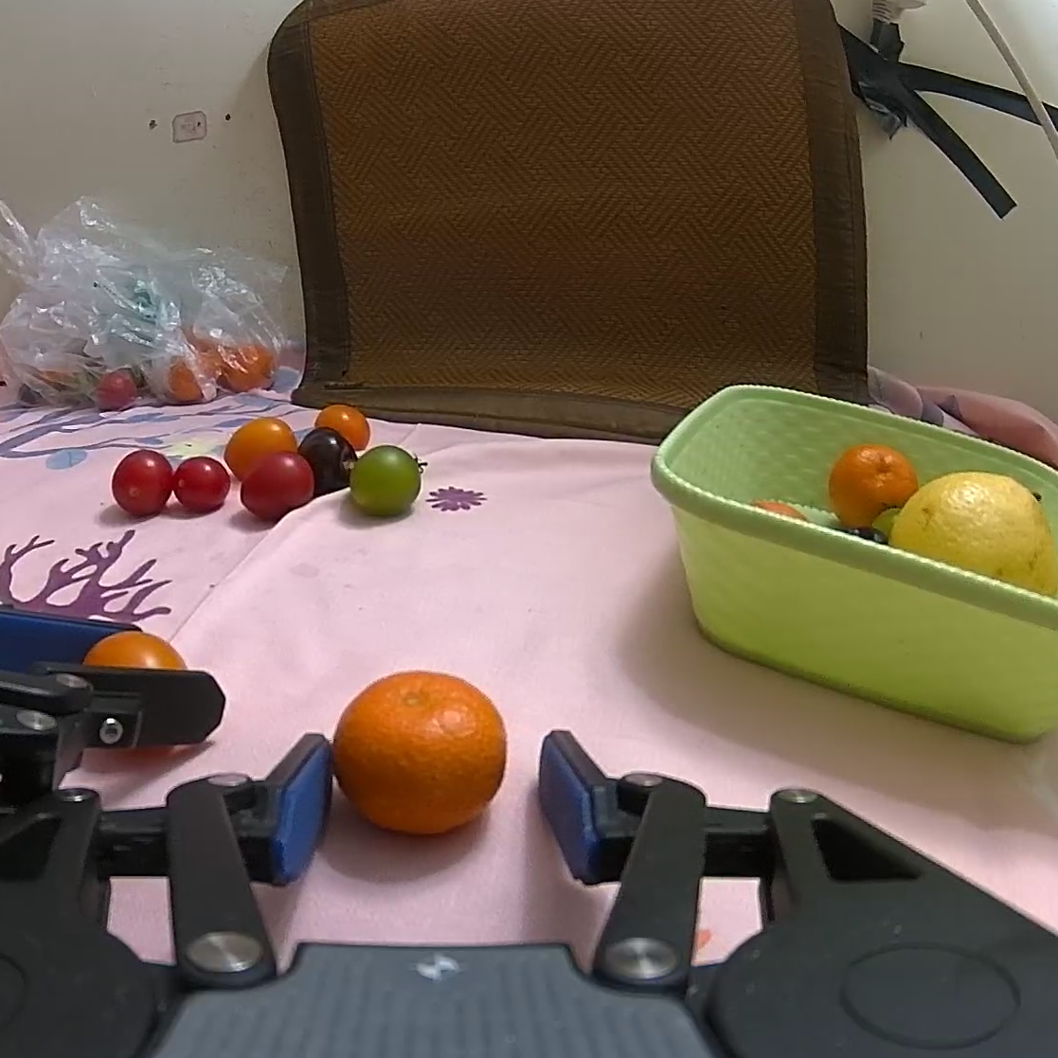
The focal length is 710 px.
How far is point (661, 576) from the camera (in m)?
0.247
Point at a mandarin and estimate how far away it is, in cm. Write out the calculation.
Pixel: (419, 750)
Endpoints: (332, 753), (507, 753)
Apparent size = 507 - 332 = 175 px
Physical size ≈ 3.7 cm
Distance from the camera = focal length × physical size / apparent size = 710 × 3.7 / 175 = 15.0 cm
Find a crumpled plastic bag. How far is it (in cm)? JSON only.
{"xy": [128, 317], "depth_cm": 45.2}
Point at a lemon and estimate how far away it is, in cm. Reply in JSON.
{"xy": [977, 532], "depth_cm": 16.0}
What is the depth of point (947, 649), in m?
0.150
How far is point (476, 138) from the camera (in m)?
0.390
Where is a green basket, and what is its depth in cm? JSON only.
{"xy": [876, 630], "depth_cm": 16.2}
